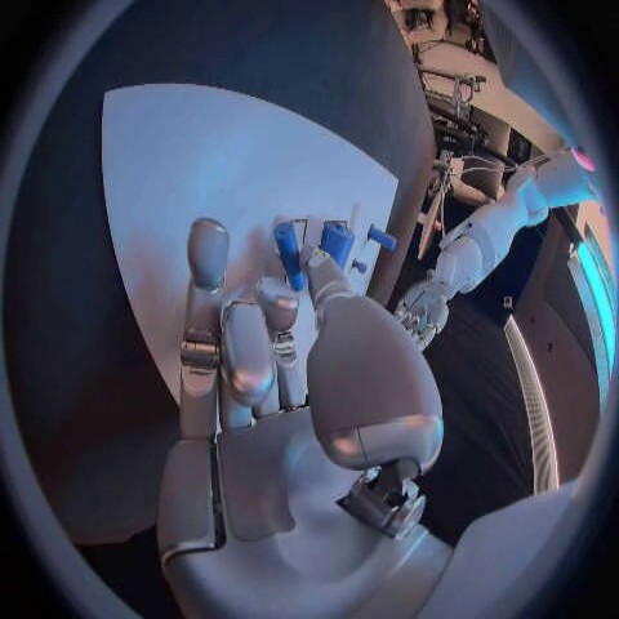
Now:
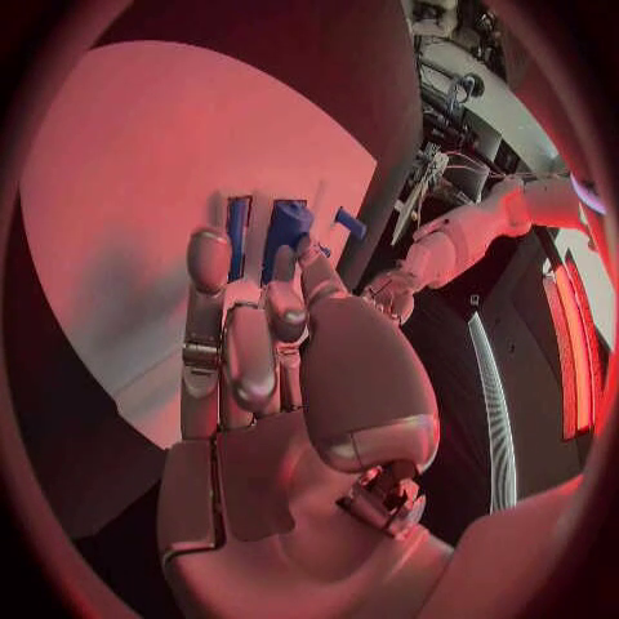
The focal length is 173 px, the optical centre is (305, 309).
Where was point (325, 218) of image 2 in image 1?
[360, 236]
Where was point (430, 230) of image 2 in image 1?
[455, 236]
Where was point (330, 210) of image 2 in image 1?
[364, 228]
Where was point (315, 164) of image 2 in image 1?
[349, 190]
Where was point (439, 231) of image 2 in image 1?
[463, 236]
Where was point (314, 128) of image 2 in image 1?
[346, 160]
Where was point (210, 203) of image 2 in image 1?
[275, 225]
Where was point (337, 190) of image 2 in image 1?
[367, 210]
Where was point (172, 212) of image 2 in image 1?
[247, 231]
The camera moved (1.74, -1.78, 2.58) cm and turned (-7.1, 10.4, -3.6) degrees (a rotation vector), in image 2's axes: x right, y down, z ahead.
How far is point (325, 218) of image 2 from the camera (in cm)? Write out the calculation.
Match in image 1: (360, 236)
Lens distortion: too large to triangulate
Depth by eye ≈ 23.1 cm
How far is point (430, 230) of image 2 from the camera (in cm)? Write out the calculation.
Match in image 1: (455, 236)
Lens distortion: too large to triangulate
Depth by eye ≈ 32.2 cm
